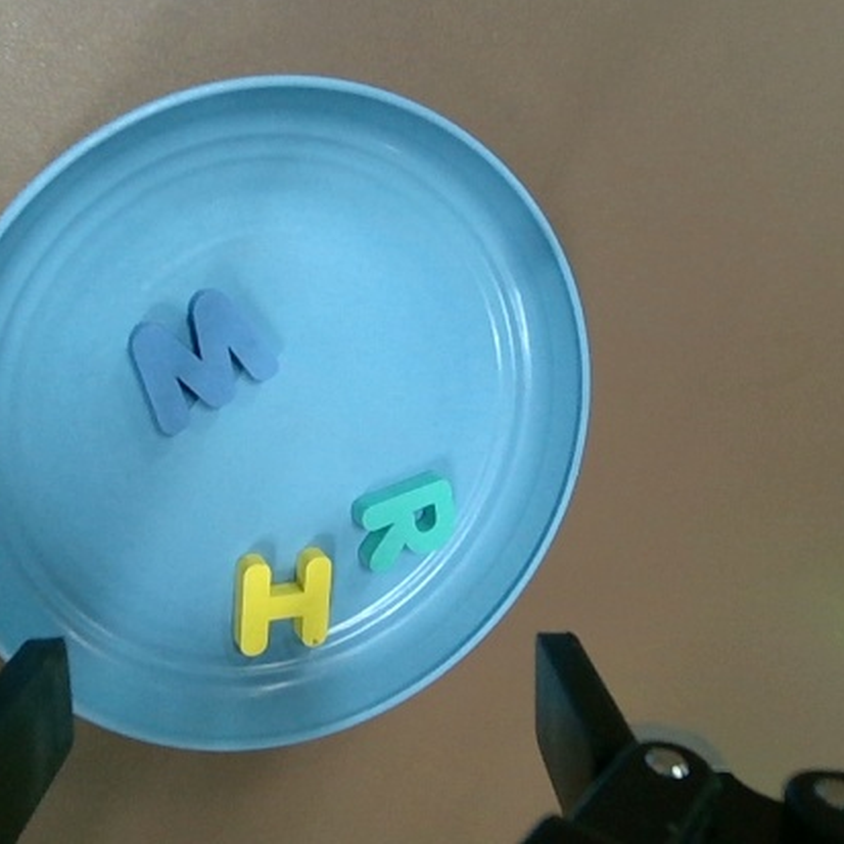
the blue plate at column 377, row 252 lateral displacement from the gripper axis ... right 18mm
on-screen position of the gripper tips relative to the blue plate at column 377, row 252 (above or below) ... below
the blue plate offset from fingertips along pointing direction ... 95mm
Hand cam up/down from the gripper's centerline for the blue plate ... up
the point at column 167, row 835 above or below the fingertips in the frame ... below
